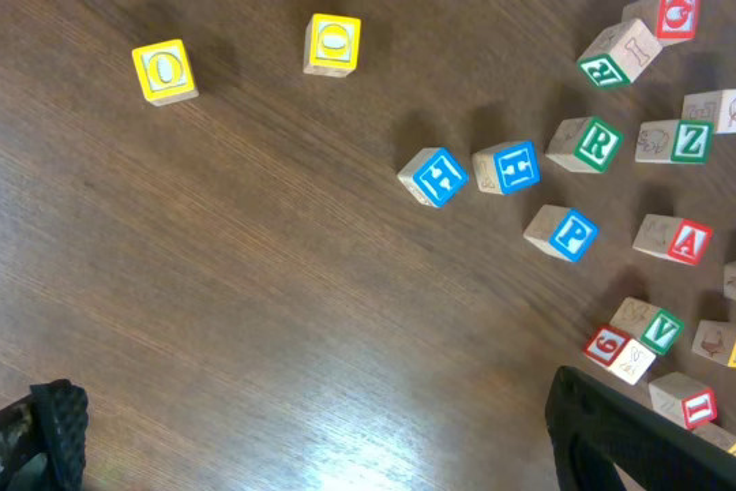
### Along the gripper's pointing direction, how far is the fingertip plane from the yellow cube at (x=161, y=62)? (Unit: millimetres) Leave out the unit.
212

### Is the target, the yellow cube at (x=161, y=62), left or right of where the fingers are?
left

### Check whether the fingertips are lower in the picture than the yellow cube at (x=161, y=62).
yes

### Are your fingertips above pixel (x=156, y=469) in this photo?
yes

